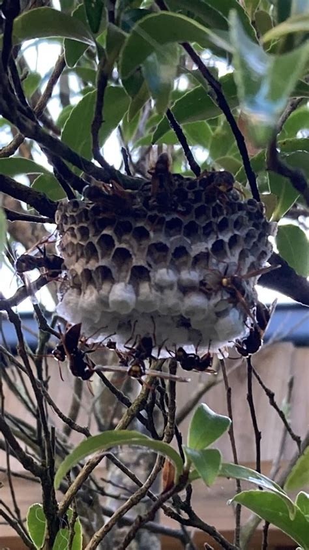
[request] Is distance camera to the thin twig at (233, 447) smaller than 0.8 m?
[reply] Yes
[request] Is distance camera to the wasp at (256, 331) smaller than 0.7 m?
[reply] Yes
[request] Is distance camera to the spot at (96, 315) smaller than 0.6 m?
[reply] Yes
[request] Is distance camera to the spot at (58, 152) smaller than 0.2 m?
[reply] No
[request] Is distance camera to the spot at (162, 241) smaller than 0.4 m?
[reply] Yes
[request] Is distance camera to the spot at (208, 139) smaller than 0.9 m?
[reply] Yes
